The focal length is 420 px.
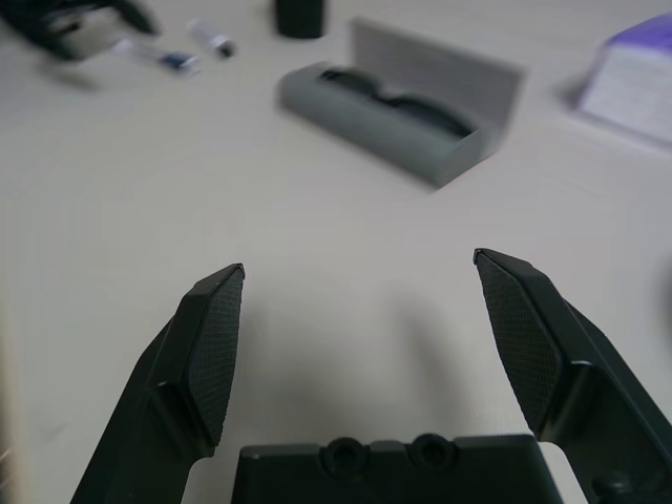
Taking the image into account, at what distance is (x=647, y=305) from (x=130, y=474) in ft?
0.872

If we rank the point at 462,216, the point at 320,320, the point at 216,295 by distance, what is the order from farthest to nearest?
the point at 462,216 → the point at 320,320 → the point at 216,295

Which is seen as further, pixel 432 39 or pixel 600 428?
pixel 432 39

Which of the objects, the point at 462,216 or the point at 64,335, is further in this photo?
the point at 462,216

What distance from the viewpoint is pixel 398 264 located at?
0.763 ft

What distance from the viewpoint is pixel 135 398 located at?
0.076 metres

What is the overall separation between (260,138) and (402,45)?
0.138m

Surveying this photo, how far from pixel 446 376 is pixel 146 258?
16.2 cm

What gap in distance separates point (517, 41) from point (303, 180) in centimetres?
38.5

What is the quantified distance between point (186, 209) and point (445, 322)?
16.1 cm

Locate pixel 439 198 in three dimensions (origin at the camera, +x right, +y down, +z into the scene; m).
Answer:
(0.073, -0.035, 0.277)

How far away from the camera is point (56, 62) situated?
13.65 inches

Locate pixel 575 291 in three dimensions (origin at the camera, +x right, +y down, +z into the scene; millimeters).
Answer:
(138, 23, 232)

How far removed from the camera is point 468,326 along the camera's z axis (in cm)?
20.9

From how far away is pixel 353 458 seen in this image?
6.5 centimetres

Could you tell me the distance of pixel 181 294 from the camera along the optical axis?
205mm

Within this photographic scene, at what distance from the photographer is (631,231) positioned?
0.895 ft

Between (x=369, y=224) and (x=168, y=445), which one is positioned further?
(x=369, y=224)

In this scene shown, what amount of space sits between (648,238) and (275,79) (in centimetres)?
31.5

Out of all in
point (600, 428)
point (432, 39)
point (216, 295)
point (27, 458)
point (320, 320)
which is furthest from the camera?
point (432, 39)

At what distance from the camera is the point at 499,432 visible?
0.174 meters

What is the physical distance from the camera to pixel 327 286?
0.712ft

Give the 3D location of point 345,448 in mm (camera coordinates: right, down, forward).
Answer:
(2, 32, 66)
